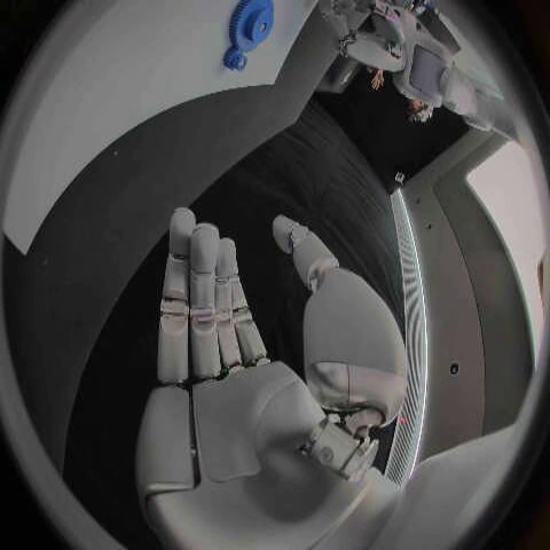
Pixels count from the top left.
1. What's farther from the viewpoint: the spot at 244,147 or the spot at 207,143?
the spot at 244,147
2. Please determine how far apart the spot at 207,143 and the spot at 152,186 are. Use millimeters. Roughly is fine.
approx. 109mm
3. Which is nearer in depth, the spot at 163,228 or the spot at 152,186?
the spot at 152,186
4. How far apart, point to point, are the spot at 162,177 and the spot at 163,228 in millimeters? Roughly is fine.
approx. 106mm
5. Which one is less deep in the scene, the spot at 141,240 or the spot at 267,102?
the spot at 141,240
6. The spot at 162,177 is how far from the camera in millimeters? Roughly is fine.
approx. 158mm
